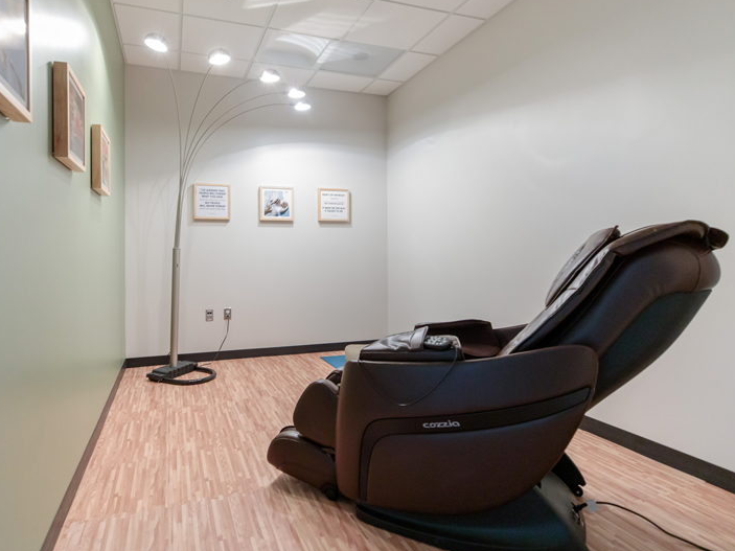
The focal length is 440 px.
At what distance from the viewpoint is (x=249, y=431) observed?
2338 millimetres

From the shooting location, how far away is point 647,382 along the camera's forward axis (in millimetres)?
2146

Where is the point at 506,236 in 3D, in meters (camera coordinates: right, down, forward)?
(0.91, -0.25, 2.99)

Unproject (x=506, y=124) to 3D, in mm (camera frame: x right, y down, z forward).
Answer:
(914, -996, 2998)

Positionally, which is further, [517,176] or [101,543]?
[517,176]

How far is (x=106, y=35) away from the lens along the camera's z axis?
2582 mm

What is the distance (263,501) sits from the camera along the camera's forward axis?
1650 mm

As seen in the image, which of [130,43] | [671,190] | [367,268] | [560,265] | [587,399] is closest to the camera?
[587,399]

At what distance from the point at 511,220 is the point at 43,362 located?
2609 mm

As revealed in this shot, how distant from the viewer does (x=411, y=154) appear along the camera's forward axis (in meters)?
4.15

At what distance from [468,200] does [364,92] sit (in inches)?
74.5

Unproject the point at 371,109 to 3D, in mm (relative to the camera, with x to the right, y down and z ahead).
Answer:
(35, -1703, 4559)

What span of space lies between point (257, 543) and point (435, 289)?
267 cm

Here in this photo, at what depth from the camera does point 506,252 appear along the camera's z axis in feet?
9.81

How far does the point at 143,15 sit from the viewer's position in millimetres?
2923

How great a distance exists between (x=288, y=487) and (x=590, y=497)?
1.16 meters

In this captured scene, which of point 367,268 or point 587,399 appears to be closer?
point 587,399

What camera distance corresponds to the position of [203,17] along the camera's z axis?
297 cm

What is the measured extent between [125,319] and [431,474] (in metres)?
3.19

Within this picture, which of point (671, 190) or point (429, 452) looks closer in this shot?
point (429, 452)

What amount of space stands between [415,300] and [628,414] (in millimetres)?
2090

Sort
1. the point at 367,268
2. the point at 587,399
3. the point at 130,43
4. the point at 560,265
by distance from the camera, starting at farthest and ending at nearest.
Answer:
the point at 367,268 → the point at 130,43 → the point at 560,265 → the point at 587,399

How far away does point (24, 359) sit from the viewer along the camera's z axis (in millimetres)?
1079
